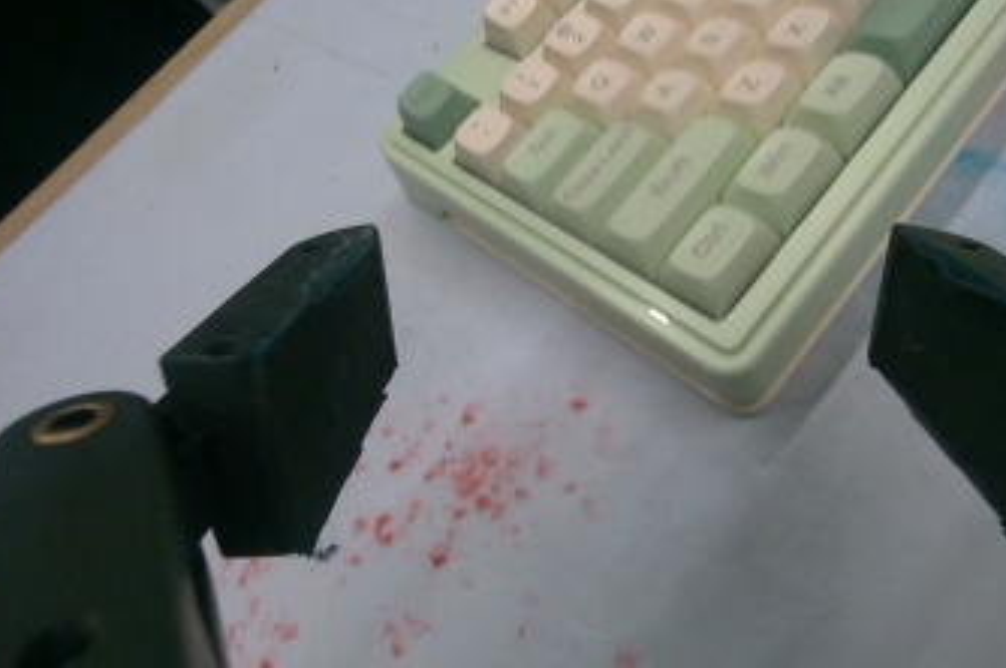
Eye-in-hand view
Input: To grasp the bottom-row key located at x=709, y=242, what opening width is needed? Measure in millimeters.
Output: 17 millimetres
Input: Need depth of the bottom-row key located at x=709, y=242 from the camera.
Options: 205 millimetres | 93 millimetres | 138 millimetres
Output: 138 millimetres
